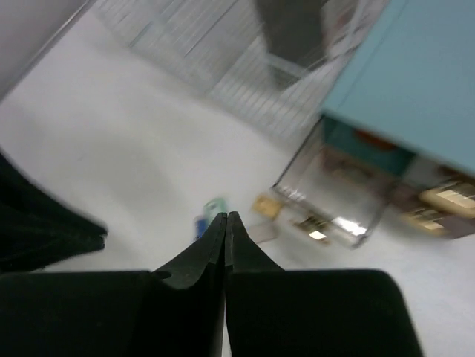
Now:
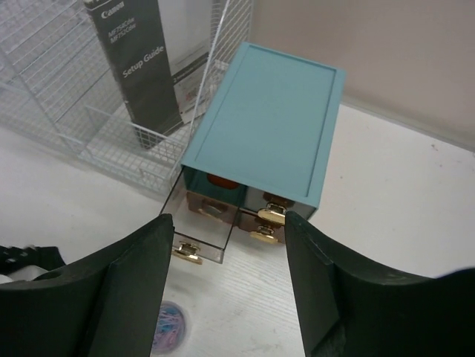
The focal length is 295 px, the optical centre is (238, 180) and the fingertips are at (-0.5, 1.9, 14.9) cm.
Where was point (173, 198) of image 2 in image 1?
[305, 152]
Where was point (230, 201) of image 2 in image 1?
[382, 168]
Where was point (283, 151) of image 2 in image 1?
out of view
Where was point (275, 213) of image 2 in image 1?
[452, 199]
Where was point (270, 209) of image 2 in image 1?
[447, 191]
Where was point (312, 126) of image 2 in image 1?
out of view
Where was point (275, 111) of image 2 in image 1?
out of view
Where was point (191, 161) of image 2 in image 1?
[334, 108]
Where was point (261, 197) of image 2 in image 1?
[433, 171]
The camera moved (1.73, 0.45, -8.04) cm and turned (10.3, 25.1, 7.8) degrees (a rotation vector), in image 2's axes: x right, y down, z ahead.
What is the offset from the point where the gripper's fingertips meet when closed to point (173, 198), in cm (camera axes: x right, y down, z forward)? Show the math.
Match in image 1: (305, 152)
Lens distortion: small
With the camera's turn undone = (305, 152) rotated by (-10.3, -25.1, -7.8) degrees = (173, 206)
Shift in y = 206 - 198 = 8 px, too small to triangulate
Depth ≈ 34.3 cm
Right of the camera ≈ -7.7 cm
Down from the camera ≈ 2.0 cm
From the fingertips = (right, down, depth) - fingertips = (-7.7, 2.0, 34.3) - (-0.5, 1.9, 14.9) = (-7.2, 0.1, 19.4) cm
Between the fingers? no
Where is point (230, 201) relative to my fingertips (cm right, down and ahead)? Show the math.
Match in image 1: (382, 168)
Lens distortion: small, but the point shifts too little to triangulate reliably
Depth ≈ 38.6 cm
Right of the camera = (x - centre x) · depth / focal length = (230 - 238) · 38.6 / 295 = -1.0 cm
Down from the camera = (y - centre y) · depth / focal length = (201 - 180) · 38.6 / 295 = 2.7 cm
From the fingertips = (right, down, depth) - fingertips = (-1.0, 2.7, 38.6) - (-0.5, 1.9, 14.9) = (-0.5, 0.8, 23.7) cm
Between the fingers? no
